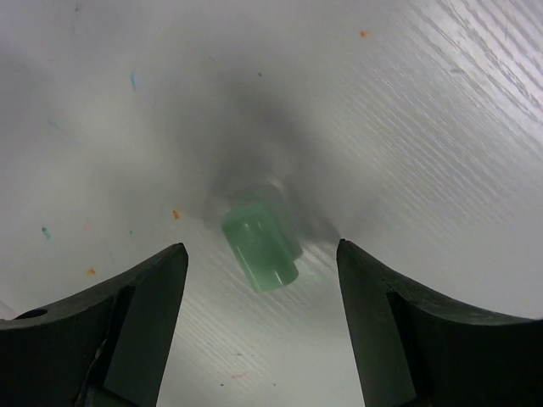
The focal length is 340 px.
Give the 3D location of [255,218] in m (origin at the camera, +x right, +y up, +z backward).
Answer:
(-0.008, -0.006, -0.153)

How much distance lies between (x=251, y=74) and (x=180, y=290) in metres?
0.093

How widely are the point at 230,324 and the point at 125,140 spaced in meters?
0.111

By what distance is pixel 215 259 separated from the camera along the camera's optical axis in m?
0.172

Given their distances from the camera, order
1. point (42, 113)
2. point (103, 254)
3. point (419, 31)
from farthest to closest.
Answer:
point (103, 254)
point (42, 113)
point (419, 31)

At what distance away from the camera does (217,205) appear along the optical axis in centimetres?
16.1

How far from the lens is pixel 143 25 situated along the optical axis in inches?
5.38

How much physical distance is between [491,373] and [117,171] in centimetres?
16.5

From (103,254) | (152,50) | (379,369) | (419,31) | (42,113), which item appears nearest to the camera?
(379,369)

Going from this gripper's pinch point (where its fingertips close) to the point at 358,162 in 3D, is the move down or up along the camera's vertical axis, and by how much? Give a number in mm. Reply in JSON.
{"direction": "up", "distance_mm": 37}

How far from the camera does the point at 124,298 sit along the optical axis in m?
0.088

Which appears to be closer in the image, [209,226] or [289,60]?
[289,60]

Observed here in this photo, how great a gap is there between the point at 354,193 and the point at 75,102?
135mm

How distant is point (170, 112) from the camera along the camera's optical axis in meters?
0.148

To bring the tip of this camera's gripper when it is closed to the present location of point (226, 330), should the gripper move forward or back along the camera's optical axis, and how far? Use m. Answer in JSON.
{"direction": "forward", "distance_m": 0.040}

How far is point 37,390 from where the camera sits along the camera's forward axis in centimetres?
5.9

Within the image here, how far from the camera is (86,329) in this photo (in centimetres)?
7.0

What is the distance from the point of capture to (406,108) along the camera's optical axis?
12.8 centimetres

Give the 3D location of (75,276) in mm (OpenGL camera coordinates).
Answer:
(-118, -42, -198)

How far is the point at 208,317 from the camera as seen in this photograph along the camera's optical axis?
0.617 feet

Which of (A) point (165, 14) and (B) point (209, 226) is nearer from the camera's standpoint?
(A) point (165, 14)

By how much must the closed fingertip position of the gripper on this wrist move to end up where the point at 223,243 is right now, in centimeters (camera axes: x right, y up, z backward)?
(-2.0, 0.0, -1.9)

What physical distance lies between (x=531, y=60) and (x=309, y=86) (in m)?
0.077

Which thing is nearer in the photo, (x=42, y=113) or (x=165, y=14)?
(x=165, y=14)

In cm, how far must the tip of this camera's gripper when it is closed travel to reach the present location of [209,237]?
3.3

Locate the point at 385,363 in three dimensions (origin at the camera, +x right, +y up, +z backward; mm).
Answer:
(30, -42, -88)

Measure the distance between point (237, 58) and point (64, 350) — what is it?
115 millimetres
